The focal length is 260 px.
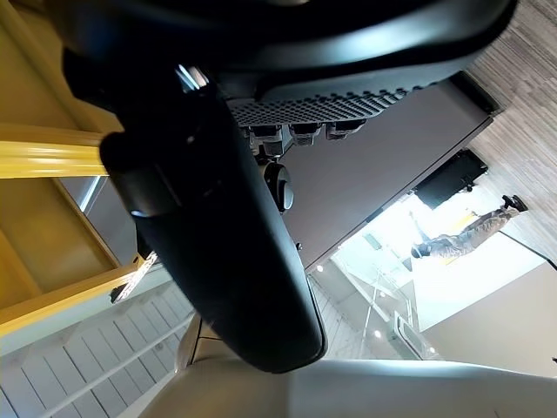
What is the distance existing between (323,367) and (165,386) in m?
0.059

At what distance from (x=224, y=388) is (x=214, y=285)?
5.1 centimetres

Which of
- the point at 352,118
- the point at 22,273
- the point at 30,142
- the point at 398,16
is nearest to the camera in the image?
the point at 398,16

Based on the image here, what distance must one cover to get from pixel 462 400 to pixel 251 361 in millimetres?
80

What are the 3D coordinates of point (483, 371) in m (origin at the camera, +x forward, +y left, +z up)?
(0.098, -0.077, -0.057)

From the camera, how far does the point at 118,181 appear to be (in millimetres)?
47

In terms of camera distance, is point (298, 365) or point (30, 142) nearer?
point (298, 365)

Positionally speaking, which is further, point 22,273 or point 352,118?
point 22,273

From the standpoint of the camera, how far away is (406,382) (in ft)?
0.306

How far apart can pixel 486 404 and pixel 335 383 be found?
0.057m

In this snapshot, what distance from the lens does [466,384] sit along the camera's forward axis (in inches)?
3.71

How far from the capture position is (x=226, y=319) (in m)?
0.062

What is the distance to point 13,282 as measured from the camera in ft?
1.412

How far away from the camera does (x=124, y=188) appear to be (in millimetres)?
48

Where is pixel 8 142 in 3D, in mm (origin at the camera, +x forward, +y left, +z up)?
(220, 230, 65)

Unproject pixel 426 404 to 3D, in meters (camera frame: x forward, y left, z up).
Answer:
(0.091, -0.052, -0.064)

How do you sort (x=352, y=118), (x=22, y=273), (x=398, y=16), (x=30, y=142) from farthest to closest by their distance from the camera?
(x=22, y=273), (x=30, y=142), (x=352, y=118), (x=398, y=16)

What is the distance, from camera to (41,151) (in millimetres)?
251

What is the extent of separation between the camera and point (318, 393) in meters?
0.088

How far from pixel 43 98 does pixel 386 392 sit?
1.437ft

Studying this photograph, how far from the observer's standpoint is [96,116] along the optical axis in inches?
13.64

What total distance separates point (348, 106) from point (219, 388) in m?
0.094

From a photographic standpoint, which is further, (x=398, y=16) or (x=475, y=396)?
(x=475, y=396)
